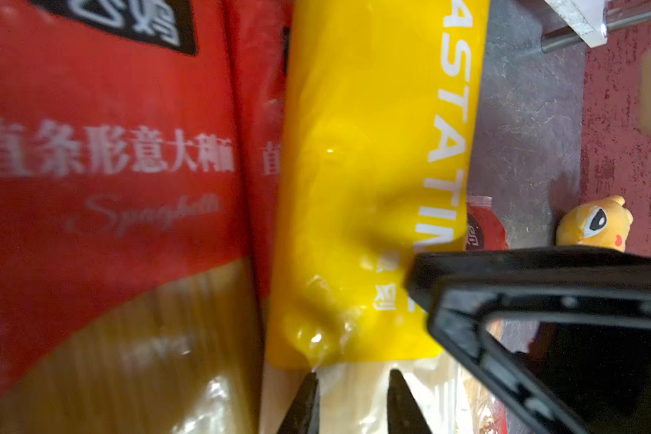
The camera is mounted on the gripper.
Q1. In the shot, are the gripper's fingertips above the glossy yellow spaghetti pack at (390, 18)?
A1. No.

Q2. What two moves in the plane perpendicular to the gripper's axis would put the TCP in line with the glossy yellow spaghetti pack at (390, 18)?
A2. It's 0.5 in right and 3.9 in up in the gripper's frame.

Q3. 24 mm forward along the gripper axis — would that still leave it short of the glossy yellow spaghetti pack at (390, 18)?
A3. yes

